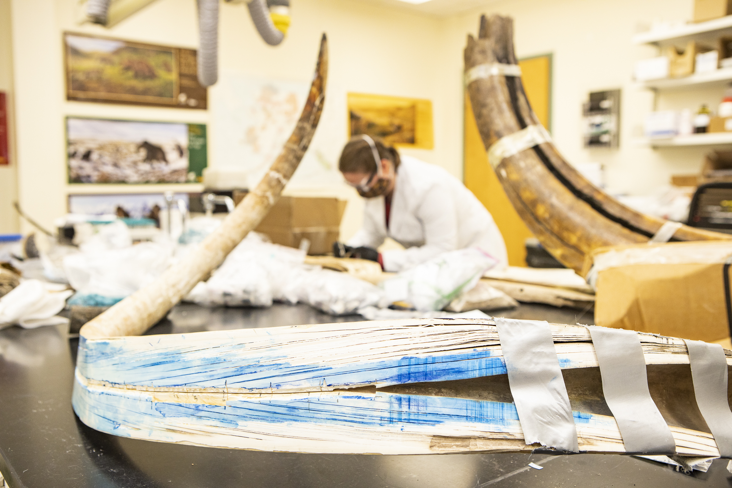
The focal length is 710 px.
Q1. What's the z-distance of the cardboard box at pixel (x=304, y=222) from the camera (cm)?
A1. The depth is 322.5 cm.

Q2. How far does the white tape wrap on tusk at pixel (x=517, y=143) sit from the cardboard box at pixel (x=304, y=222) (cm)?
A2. ~154.5 cm

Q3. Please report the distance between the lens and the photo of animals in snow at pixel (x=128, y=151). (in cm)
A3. Approximately 466.9 cm.

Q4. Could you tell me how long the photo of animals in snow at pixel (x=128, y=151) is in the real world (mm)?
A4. It's 899 mm long.

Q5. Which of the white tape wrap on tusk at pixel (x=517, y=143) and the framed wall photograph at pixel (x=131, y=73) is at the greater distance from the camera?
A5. The framed wall photograph is the farther one.

